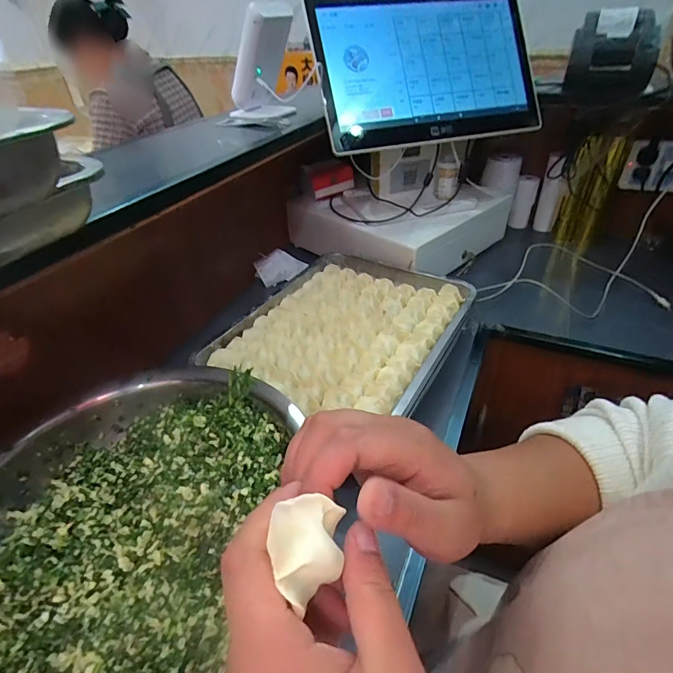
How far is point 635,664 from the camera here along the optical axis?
158 millimetres

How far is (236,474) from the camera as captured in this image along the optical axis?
1.306ft

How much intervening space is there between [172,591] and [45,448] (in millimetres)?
226

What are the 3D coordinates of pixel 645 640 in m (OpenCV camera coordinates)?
(0.122, 0.120, 0.162)

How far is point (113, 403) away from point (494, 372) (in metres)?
0.604

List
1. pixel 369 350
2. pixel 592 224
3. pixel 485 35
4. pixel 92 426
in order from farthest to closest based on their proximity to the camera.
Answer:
pixel 592 224 > pixel 485 35 > pixel 369 350 > pixel 92 426

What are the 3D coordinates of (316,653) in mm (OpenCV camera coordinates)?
(-7, 108, 141)

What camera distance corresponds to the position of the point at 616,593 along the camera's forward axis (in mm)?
184

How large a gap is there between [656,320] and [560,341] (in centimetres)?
20.7

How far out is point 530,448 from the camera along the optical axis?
0.975 ft

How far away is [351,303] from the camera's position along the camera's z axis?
2.163ft

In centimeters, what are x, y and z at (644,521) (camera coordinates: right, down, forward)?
(15.5, 9.3, 20.7)

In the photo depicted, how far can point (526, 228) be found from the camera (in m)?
1.012

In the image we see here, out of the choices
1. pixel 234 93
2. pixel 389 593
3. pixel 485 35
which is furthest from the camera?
pixel 485 35

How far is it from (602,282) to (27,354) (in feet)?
2.966

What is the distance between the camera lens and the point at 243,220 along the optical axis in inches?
36.12

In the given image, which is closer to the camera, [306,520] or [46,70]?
[306,520]

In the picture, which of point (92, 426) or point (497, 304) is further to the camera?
point (497, 304)

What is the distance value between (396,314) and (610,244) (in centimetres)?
61.3

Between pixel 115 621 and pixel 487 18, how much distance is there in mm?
951

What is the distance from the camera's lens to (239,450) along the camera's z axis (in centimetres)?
41.4

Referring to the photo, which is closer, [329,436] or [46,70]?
[329,436]

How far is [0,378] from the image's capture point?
46.2 cm
